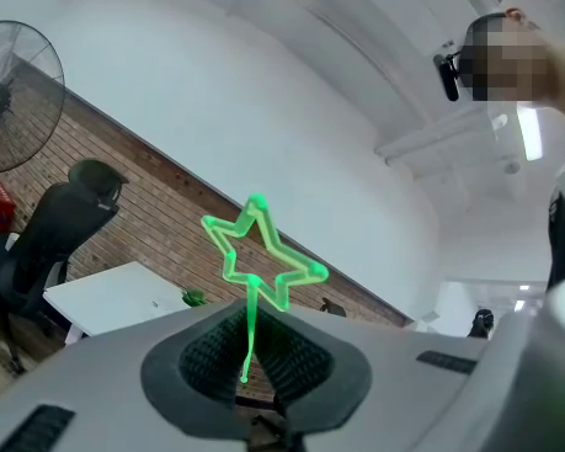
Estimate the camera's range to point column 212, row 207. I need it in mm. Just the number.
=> 1238
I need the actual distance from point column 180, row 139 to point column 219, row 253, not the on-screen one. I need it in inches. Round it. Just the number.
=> 33
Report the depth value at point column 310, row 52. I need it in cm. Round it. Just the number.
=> 144
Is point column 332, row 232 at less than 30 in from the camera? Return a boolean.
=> false
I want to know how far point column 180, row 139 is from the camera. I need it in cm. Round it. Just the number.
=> 102
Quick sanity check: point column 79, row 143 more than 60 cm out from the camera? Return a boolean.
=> true
